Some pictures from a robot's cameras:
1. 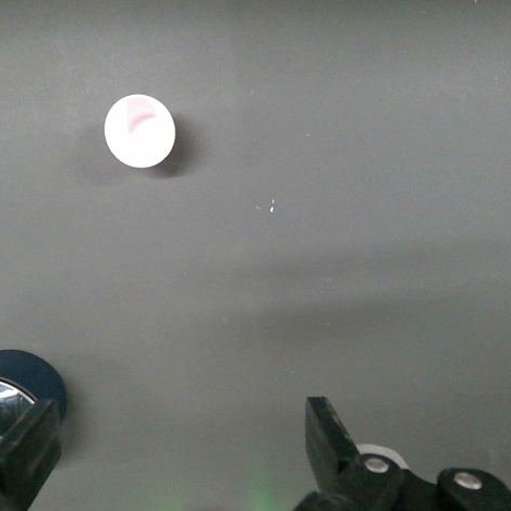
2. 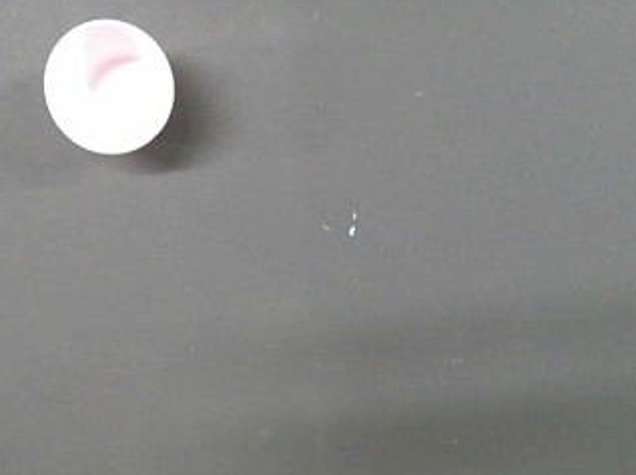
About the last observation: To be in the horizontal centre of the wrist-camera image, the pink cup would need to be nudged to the right.
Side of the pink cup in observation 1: left.
